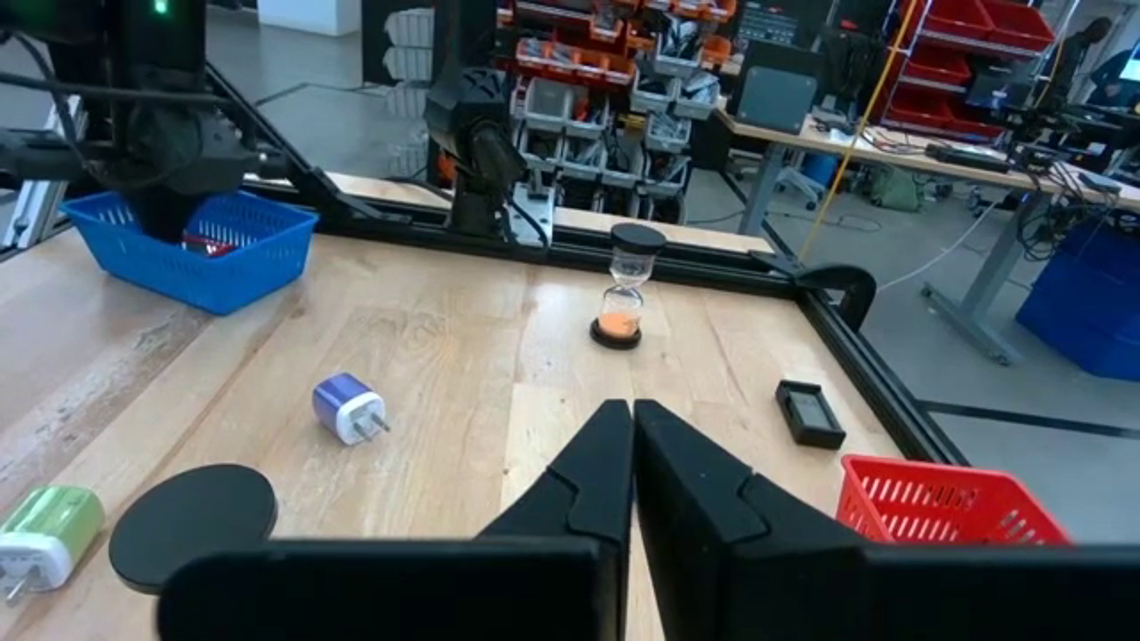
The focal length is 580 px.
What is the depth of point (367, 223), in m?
0.604
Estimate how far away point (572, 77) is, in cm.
211.6
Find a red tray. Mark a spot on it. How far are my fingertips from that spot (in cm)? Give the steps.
Where the fingertips would meet: pixel (629, 422), depth ≈ 10.9 cm
Red tray: pixel (909, 501), depth ≈ 34.2 cm
Ahead = object depth - fingertip depth = 34.2 - 10.9 = 23.3 cm
Right of the fingertips ≈ 19.1 cm
Down from the fingertips ≈ 8.8 cm
Total distance = √(ahead² + right² + down²) = √(23.3² + 19.1² + 8.8²) = 31.4 cm
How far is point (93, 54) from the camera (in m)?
0.380
